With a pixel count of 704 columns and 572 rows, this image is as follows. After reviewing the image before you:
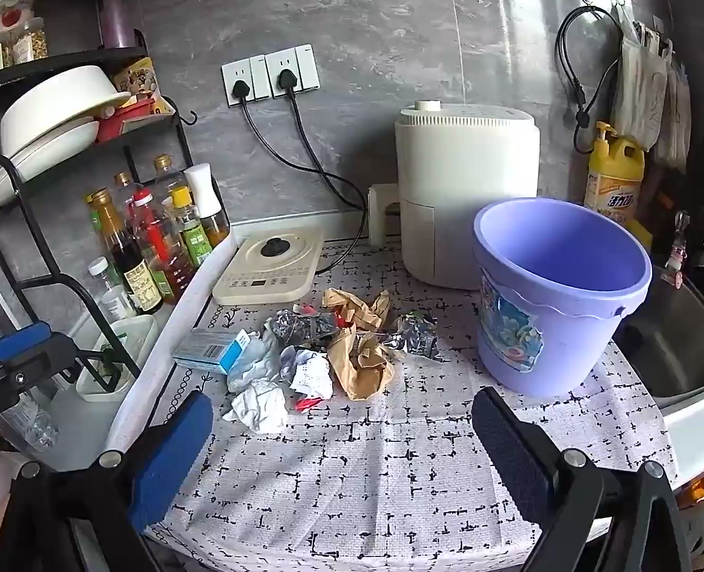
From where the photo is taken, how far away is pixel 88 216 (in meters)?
0.476

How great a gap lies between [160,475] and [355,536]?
234 mm

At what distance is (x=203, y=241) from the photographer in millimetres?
580

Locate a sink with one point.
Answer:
(683, 353)

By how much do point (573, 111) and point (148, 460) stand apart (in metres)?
0.757

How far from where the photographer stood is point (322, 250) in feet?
1.981

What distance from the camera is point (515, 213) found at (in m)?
0.345

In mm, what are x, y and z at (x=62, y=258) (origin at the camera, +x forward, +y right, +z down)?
(415, -514, -55)

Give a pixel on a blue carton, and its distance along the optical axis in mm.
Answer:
(213, 350), 390 mm

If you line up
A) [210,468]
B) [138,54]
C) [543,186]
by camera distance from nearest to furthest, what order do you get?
[210,468], [138,54], [543,186]

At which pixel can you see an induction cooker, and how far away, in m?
(270, 264), 0.559 m

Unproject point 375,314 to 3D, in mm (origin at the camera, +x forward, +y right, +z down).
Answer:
(432, 31, 38)

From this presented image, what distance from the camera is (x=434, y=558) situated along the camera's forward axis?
19.9 centimetres

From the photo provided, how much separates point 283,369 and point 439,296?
0.851 feet

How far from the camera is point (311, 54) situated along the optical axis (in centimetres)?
46.6

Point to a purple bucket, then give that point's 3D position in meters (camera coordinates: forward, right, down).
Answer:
(554, 299), at (0.214, 0.152, 0.009)

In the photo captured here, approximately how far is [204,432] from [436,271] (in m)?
0.411

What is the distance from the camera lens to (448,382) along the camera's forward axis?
0.351 meters

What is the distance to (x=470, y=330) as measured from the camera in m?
0.412

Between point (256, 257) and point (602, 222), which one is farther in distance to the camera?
point (256, 257)

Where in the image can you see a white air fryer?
[467, 197]

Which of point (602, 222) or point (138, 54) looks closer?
point (602, 222)

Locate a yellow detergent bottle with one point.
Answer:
(613, 176)
